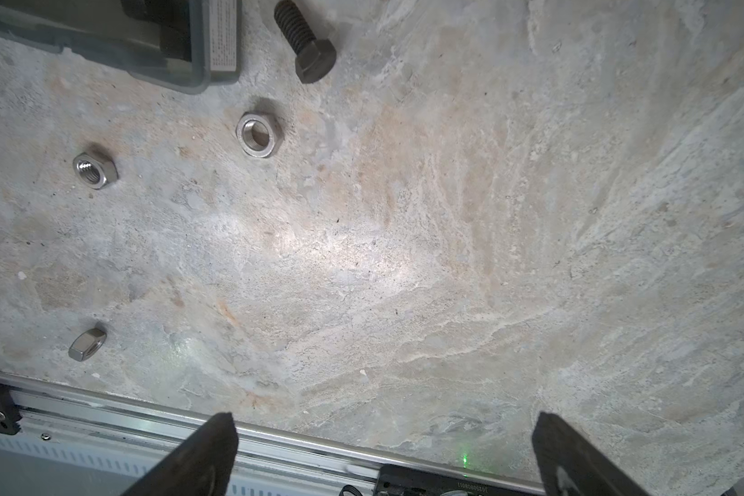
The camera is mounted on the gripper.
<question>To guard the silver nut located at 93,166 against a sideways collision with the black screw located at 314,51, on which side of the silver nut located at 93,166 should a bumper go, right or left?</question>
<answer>right</answer>
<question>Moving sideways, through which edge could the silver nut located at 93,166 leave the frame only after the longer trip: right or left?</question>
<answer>right</answer>
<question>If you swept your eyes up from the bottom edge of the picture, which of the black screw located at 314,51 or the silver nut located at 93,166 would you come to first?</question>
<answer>the silver nut</answer>
